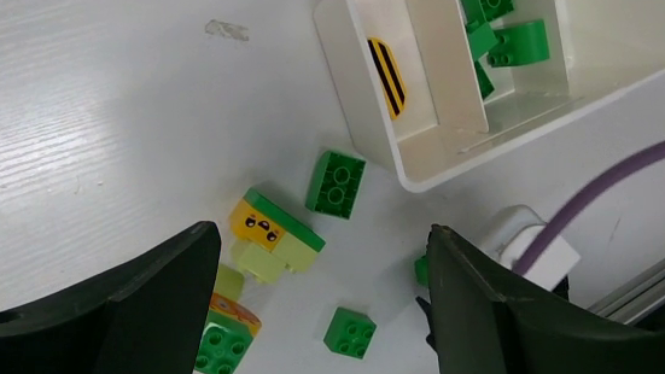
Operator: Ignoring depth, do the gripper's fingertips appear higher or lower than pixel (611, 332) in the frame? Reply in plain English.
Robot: In the frame, the gripper's fingertips appear higher than pixel (611, 332).
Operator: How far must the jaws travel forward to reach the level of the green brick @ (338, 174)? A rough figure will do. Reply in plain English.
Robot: To be level with the green brick @ (338, 174), the gripper must still advance 154 mm.
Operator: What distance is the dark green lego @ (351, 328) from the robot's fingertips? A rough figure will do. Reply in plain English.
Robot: The dark green lego @ (351, 328) lies roughly 261 mm from the fingertips.
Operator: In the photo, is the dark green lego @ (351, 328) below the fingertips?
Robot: Yes.
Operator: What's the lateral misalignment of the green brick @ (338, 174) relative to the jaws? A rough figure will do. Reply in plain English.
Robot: The off-center distance of the green brick @ (338, 174) from the gripper centerline is 8 mm right.
